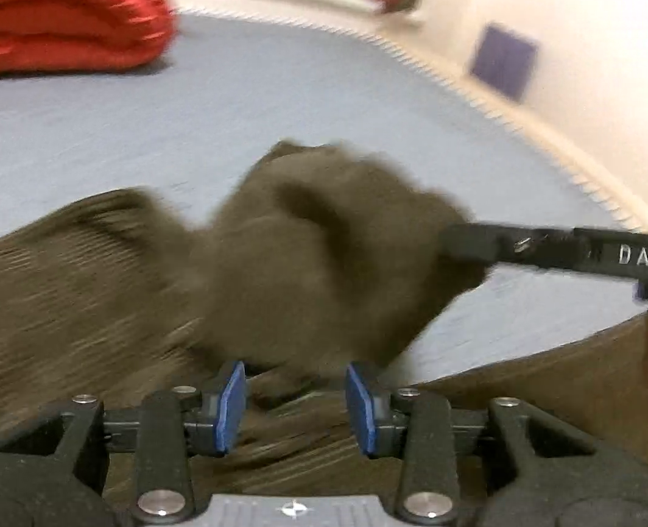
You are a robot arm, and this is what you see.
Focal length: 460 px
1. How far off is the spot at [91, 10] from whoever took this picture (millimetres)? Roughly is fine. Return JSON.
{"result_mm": 551}
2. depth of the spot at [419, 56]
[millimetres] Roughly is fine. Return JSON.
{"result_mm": 1316}
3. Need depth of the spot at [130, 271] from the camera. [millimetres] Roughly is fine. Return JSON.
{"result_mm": 325}
